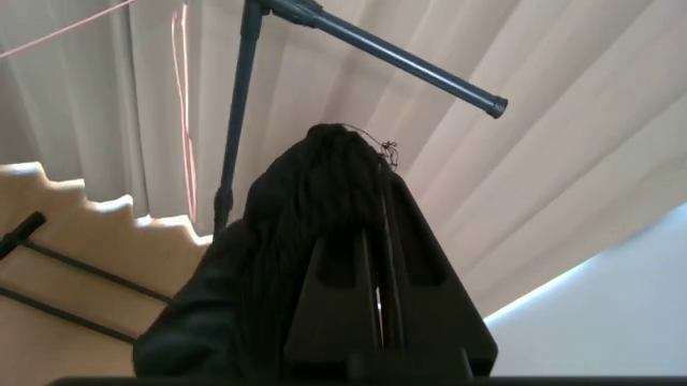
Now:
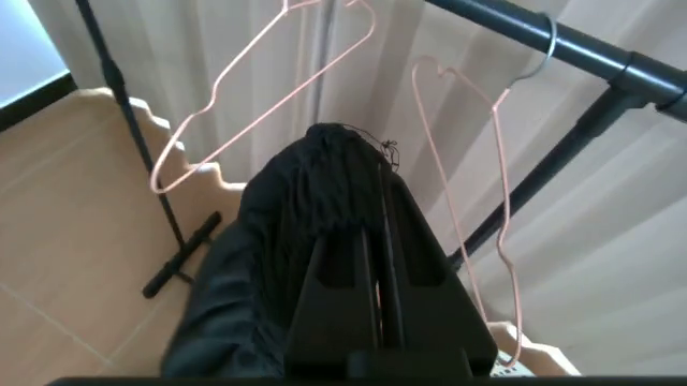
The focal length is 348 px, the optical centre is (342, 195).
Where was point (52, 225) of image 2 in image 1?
out of view
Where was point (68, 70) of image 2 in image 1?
out of view
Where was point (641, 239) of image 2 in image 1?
[416, 183]
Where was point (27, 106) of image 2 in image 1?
out of view
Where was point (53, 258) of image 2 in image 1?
out of view
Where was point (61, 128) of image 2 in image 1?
out of view
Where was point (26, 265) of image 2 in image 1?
out of view
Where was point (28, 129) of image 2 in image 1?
out of view
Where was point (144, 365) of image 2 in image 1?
out of view
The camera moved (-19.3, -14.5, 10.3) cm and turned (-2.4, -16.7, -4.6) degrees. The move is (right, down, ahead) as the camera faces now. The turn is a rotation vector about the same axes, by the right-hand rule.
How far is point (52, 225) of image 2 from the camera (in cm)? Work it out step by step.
Match in image 1: out of view, so can't triangulate
Depth by eye ≈ 134.0 cm
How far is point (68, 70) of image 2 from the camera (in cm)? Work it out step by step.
Match in image 1: out of view, so can't triangulate
Depth by eye ≈ 173.0 cm
